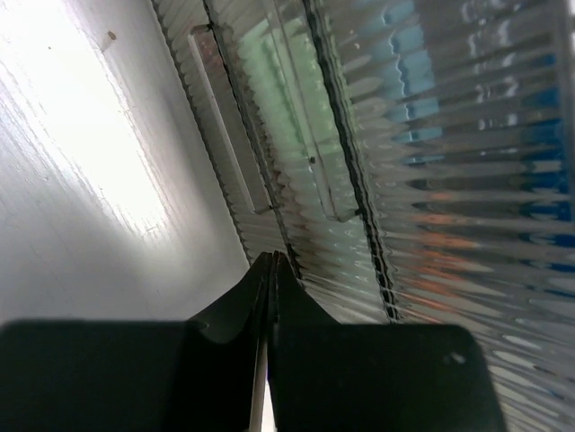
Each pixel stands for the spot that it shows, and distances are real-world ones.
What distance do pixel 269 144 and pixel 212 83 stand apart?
1.35 inches

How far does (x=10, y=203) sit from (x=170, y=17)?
0.10 metres

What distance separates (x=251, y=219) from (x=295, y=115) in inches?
2.59

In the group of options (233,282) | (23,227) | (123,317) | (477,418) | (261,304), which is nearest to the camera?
(477,418)

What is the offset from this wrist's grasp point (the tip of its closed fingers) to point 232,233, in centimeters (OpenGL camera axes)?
(-2.3, 1.0, -3.9)

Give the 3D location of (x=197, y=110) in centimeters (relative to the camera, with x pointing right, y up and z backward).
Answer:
(-4.3, 5.3, -16.7)

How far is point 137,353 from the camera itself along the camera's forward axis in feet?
0.10

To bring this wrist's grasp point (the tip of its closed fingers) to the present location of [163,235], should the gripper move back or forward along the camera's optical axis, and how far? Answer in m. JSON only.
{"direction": "forward", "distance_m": 0.022}

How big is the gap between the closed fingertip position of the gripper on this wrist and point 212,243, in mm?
48

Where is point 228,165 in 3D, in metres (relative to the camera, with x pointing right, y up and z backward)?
(-0.027, 0.026, -0.163)

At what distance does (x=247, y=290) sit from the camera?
0.329ft

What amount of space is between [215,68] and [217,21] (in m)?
0.02

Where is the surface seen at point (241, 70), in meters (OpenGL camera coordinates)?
(-0.017, 0.055, -0.128)

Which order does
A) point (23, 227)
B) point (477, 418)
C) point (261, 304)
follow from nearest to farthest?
point (477, 418), point (261, 304), point (23, 227)

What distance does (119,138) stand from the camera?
6.23 inches

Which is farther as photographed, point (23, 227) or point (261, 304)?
point (23, 227)

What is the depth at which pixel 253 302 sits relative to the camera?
0.09 metres

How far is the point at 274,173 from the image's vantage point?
138 millimetres

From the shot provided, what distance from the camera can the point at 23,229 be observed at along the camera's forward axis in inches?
5.62

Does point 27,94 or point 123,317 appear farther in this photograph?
point 123,317

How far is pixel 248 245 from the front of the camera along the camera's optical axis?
0.604 ft

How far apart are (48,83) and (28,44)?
0.60 inches

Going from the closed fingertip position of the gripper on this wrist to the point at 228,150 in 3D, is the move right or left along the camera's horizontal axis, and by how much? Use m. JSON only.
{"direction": "left", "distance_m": 0.018}

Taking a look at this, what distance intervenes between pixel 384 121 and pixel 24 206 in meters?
0.14

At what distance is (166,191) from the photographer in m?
0.17

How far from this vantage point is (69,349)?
0.106 ft

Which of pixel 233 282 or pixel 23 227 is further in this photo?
pixel 233 282
